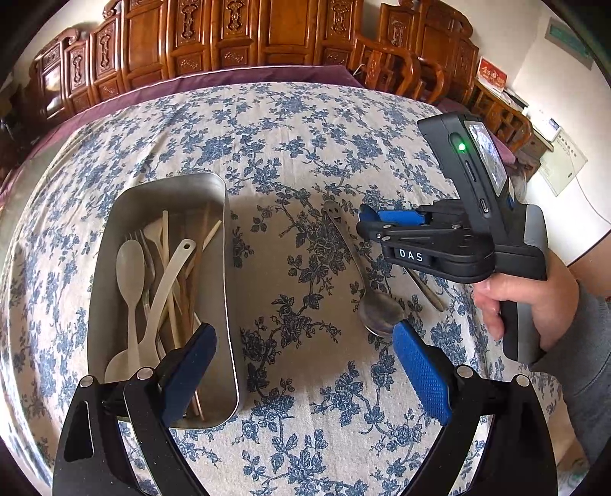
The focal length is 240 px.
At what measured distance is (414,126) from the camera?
404 mm

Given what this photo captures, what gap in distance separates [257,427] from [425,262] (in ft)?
0.576

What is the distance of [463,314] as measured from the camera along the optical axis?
0.211 metres

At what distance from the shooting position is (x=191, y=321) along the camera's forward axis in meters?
0.177

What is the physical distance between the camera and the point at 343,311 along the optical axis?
8.03 inches

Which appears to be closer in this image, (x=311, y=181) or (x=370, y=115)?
(x=311, y=181)

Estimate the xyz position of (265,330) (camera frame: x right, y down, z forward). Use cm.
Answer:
(-3.3, 5.9, 18.8)

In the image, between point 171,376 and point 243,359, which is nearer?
point 171,376

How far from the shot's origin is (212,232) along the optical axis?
8.54 inches

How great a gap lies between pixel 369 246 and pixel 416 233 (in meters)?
0.080

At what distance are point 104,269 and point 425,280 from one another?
1.031ft

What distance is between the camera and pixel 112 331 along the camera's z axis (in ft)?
0.472

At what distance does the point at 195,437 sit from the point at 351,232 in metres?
0.248

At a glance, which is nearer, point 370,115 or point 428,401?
point 428,401

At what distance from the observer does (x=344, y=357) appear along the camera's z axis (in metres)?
0.184

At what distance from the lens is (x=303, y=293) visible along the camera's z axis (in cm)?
20.8

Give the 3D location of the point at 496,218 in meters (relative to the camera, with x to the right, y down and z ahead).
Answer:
(0.108, -0.023, 0.099)
